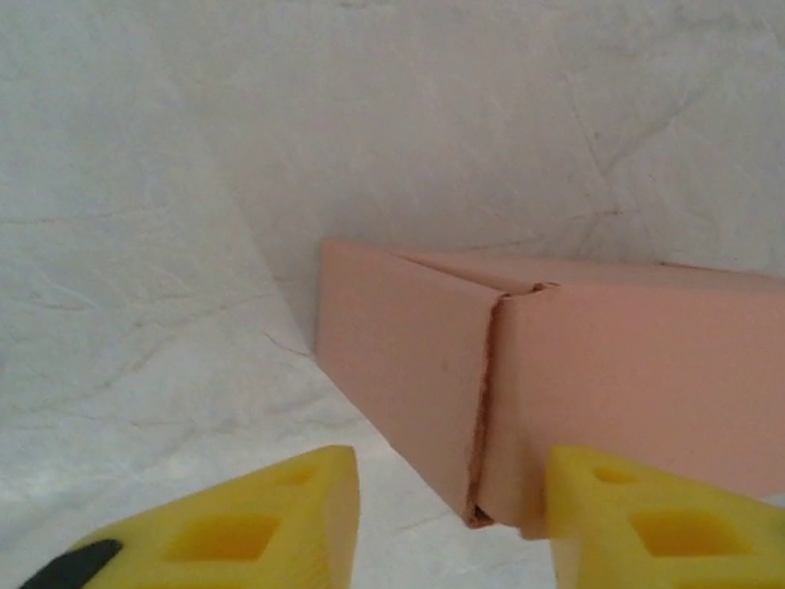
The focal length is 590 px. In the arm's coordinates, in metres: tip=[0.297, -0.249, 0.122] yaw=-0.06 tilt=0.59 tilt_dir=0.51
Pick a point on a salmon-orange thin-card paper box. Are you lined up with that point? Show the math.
Salmon-orange thin-card paper box: at (743, 382)
Going straight down, the gripper lands at: (286, 326)
Offset right in the picture ≈ 0.069 m
Offset up in the picture ≈ 0.003 m
Picture right, in the arm's axes = (cos(yaw), sin(yaw)) = (cos(-0.06), sin(-0.06)) = (0.998, -0.060)
Picture up, in the arm's axes = (-sin(yaw), cos(yaw)) = (0.060, 0.998)
Move = offset right · picture right + offset up · picture up = 0.069 · (0.998, -0.060) + 0.003 · (0.060, 0.998) = (0.069, -0.001) m
New position = tip + move = (0.297, -0.249) + (0.069, -0.001) = (0.366, -0.250) m
Length of the move = √(0.069² + (-0.001)²) = 0.069 m
Lined up (within 0.02 m)? 0.069 ≥ 0.02, so no
